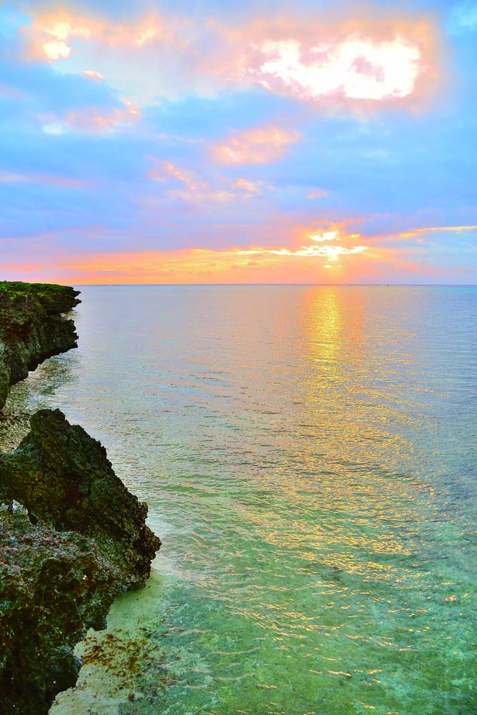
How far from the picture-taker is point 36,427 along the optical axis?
10.7 m

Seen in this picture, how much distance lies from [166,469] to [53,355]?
28.3 metres

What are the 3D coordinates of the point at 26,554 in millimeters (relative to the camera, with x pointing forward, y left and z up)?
(5938, 2707, -2520)

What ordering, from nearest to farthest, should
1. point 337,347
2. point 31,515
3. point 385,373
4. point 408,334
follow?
point 31,515, point 385,373, point 337,347, point 408,334

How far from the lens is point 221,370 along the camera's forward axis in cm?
3734

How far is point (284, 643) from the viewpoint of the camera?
27.9 feet

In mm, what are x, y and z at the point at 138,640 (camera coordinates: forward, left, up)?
(8406, 1813, -5121)

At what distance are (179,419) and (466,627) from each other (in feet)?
54.6

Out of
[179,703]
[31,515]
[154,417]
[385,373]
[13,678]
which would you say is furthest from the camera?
[385,373]

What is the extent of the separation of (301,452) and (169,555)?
897 centimetres

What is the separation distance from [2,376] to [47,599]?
16388 mm

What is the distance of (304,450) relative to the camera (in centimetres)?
1950

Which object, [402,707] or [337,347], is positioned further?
[337,347]

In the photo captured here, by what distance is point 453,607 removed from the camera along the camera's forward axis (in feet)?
31.6

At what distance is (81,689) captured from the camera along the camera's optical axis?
286 inches

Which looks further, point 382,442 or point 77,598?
point 382,442

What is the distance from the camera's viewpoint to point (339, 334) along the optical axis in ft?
212

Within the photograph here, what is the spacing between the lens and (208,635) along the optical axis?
8633mm

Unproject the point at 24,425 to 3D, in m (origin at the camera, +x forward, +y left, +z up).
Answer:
(20.47, 9.43, -3.01)

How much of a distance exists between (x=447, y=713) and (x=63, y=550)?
6318 mm

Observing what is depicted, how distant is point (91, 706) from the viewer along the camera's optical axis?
22.9 ft

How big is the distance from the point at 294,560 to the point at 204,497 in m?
4.32
